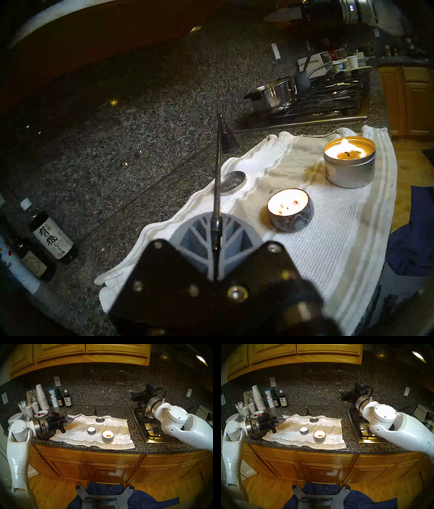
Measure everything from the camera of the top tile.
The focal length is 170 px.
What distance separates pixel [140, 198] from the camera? 537 millimeters
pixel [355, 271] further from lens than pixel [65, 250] nope
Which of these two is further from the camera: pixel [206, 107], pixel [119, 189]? pixel [206, 107]
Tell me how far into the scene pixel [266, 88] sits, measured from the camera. 607 millimeters
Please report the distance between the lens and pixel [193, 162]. 641 millimeters
